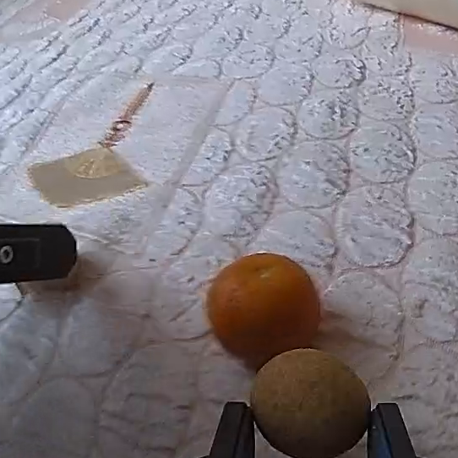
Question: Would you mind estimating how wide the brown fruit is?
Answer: That'd be about 1.1 inches.

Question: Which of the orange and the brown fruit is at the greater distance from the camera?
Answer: The orange is further.

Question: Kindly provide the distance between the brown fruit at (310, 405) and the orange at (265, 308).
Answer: Straight line: 1.5 inches.

